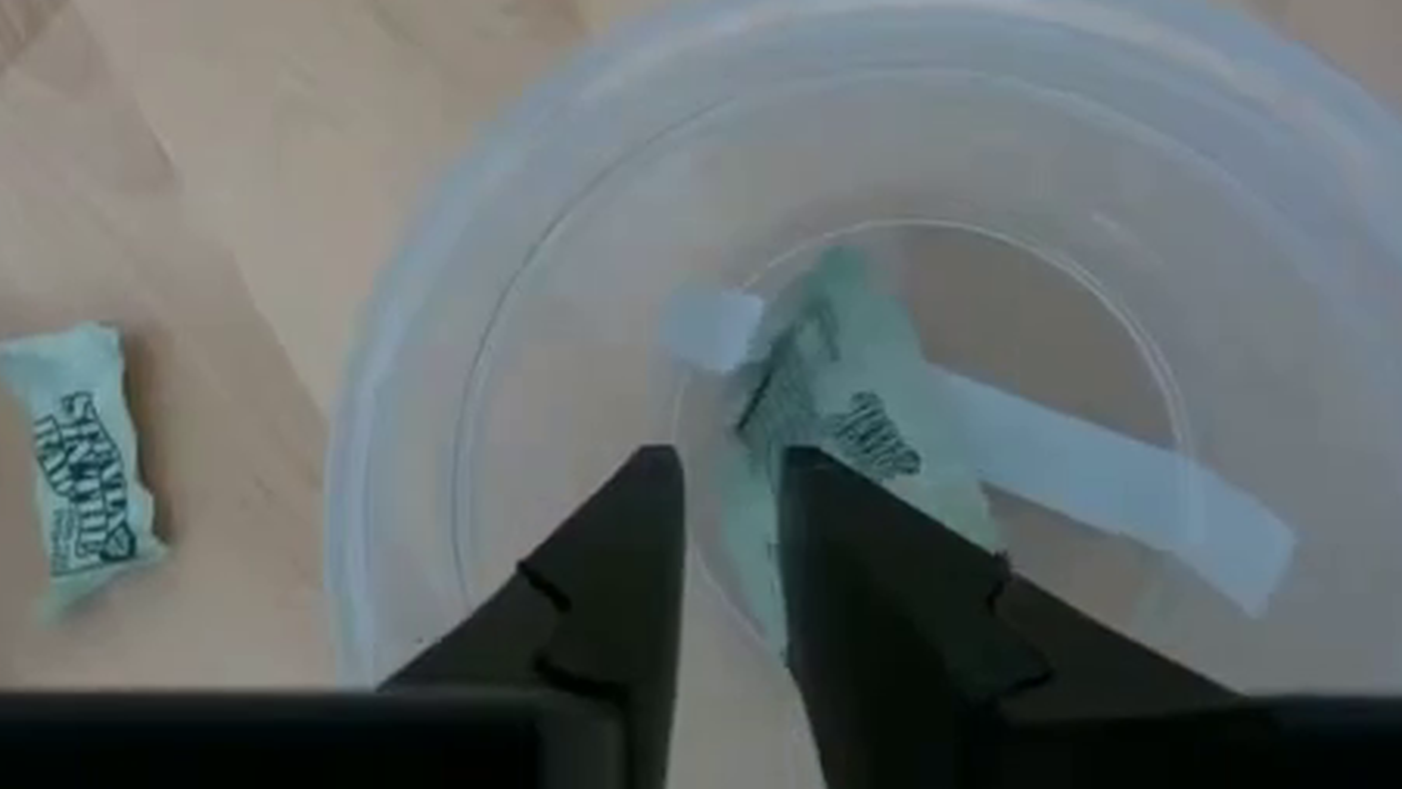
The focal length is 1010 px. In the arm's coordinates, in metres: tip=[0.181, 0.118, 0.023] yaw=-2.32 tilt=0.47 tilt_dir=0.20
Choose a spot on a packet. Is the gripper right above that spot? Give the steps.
Packet: at (853, 399)
Where the gripper would land: (773, 444)
Error right in the image ≈ 0.011 m
Error up in the image ≈ 0.007 m
Image right, in the arm's axes = (cos(yaw), sin(yaw)) = (cos(-2.32), sin(-2.32)) = (-0.681, -0.732)
Image up, in the arm's axes = (-sin(yaw), cos(yaw)) = (0.732, -0.681)
Move = error right × image right + error up × image up = 0.011 × (-0.681, -0.732) + 0.007 × (0.732, -0.681) = (-0.002, -0.013) m
New position = tip + move = (0.181, 0.118) + (-0.002, -0.013) = (0.179, 0.105) m
Length of the move = √((-0.002)² + (-0.013)²) = 0.013 m
Lined up (within 0.02 m)? 0.013 < 0.02, so yes
